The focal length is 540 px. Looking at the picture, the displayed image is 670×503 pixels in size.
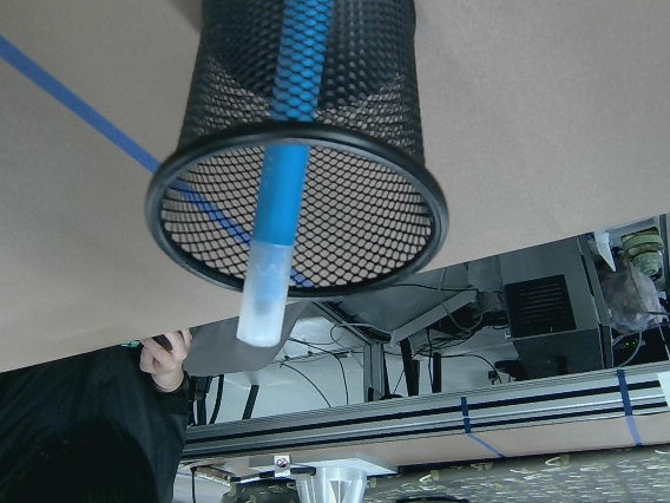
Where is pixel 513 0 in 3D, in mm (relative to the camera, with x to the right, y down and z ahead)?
(67, -94, 204)

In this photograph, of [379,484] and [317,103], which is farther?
[379,484]

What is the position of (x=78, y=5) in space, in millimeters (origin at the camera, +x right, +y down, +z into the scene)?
(-98, -94, 206)

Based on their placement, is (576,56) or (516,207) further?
(516,207)

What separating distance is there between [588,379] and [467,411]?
7.64 inches

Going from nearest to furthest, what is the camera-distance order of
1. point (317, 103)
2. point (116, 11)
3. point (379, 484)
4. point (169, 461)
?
1. point (317, 103)
2. point (116, 11)
3. point (169, 461)
4. point (379, 484)

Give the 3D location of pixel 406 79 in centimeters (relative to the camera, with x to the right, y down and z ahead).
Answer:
(2.2, -5.3, 16.8)

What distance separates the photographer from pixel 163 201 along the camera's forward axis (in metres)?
0.153

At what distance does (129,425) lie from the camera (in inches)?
37.50

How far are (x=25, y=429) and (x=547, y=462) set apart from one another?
91.5 cm

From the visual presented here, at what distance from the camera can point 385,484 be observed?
1.198m

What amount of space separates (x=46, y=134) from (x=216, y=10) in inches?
5.44

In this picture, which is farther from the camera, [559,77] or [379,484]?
[379,484]

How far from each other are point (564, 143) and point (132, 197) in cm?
23.4

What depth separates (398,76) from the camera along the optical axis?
16.4 cm

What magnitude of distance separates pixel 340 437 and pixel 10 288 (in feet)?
2.355

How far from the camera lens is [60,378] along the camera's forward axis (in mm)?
895

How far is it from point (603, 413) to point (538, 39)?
2.439ft

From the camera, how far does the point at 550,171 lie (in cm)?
28.8

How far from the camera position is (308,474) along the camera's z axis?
1.105 meters

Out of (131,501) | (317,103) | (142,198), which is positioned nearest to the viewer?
(317,103)

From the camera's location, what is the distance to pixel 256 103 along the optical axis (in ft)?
0.479

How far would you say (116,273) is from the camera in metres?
0.387
